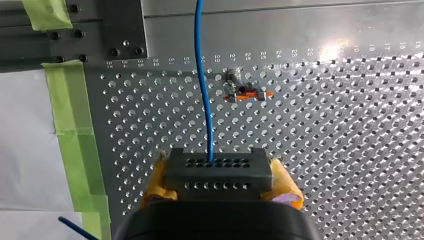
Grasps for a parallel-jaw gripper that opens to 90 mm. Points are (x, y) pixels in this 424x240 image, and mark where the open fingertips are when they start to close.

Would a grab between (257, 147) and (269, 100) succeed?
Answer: No

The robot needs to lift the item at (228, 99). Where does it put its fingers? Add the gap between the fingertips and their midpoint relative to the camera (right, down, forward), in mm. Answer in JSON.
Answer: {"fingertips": [[245, 74], [245, 107]], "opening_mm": 29, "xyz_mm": [28, -33, 267]}

